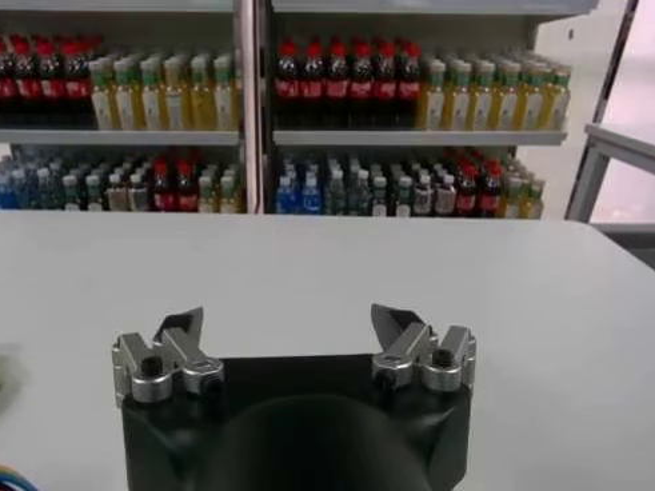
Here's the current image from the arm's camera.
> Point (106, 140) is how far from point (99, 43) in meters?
Approximately 0.37 m
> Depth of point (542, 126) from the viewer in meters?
Approximately 1.38 m
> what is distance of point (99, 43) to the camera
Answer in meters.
Approximately 1.39 m
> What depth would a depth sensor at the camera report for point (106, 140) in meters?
Approximately 1.28 m
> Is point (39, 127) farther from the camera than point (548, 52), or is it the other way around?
Point (548, 52)
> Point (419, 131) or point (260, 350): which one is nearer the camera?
Point (260, 350)
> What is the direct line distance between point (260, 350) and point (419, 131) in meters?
Approximately 1.15 m
